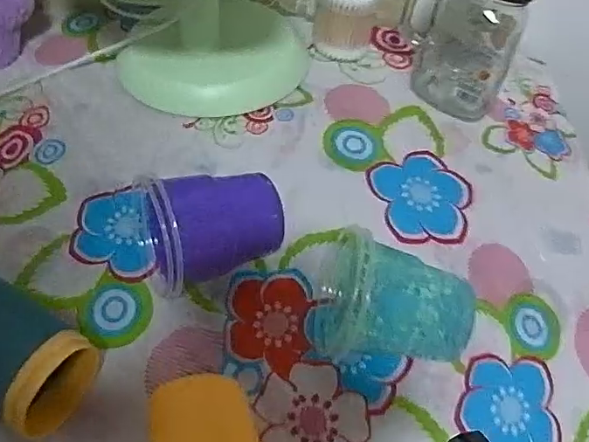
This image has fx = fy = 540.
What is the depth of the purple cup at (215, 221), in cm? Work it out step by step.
True size ≈ 6.1 cm
Edge pixels: (203, 175), (229, 272)
Apparent size = sqrt((229 - 203)^2 + (272 - 175)^2) = 100 px
Distance = focal length * true size / apparent size = 540 * 6.1 / 100 = 32.9 cm
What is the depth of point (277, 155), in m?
0.41
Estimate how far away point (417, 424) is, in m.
0.30
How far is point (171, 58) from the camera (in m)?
0.44
